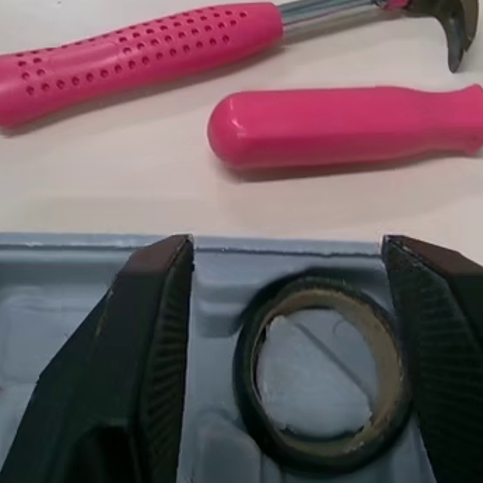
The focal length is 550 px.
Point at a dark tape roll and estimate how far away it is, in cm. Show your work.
Pixel: (339, 455)
Edges: (322, 277), (322, 475)
Span in pixels = 475 - 277 = 198 px
Physical span ~ 4.4 cm
Depth = focal length * physical span / span in pixels = 550 * 4.4 / 198 = 12.2 cm
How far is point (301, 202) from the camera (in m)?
0.166
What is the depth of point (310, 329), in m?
0.138
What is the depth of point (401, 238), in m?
0.111
